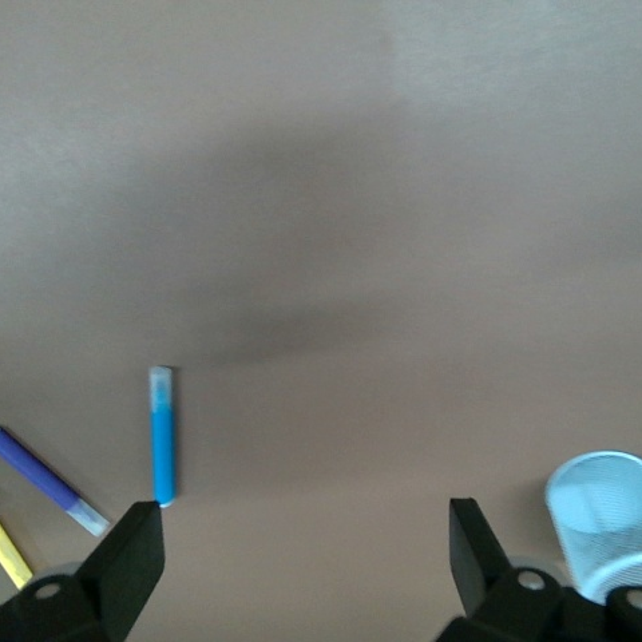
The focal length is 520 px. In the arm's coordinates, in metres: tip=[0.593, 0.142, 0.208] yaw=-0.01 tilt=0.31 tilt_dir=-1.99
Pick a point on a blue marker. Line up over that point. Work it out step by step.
Blue marker: pixel (159, 375)
Where the gripper would land: (360, 289)
Error right in the picture ≈ -0.153 m
Error up in the picture ≈ -0.073 m
Picture right, in the arm's axes = (cos(yaw), sin(yaw)) = (cos(-0.01), sin(-0.01)) = (1.000, -0.010)
Picture up, in the arm's axes = (-sin(yaw), cos(yaw)) = (0.010, 1.000)
Move = error right · picture right + error up · picture up = -0.153 · (1.000, -0.010) + (-0.073) · (0.010, 1.000) = (-0.154, -0.071) m
New position = tip + move = (0.593, 0.142) + (-0.154, -0.071) = (0.439, 0.071) m
Length of the move = √((-0.154)² + (-0.071)²) = 0.170 m
Lined up already (within 0.02 m)? 0.170 ≥ 0.02, so no
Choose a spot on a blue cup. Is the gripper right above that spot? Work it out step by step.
Blue cup: pixel (623, 534)
Where the gripper would land: (360, 289)
Error right in the picture ≈ 0.176 m
Error up in the picture ≈ -0.135 m
Picture right, in the arm's axes = (cos(yaw), sin(yaw)) = (cos(-0.01), sin(-0.01)) = (1.000, -0.010)
Picture up, in the arm's axes = (-sin(yaw), cos(yaw)) = (0.010, 1.000)
Move = error right · picture right + error up · picture up = 0.176 · (1.000, -0.010) + (-0.135) · (0.010, 1.000) = (0.175, -0.137) m
New position = tip + move = (0.593, 0.142) + (0.175, -0.137) = (0.768, 0.005) m
Length of the move = √(0.175² + (-0.137)²) = 0.222 m
Lined up (within 0.02 m)? 0.222 ≥ 0.02, so no
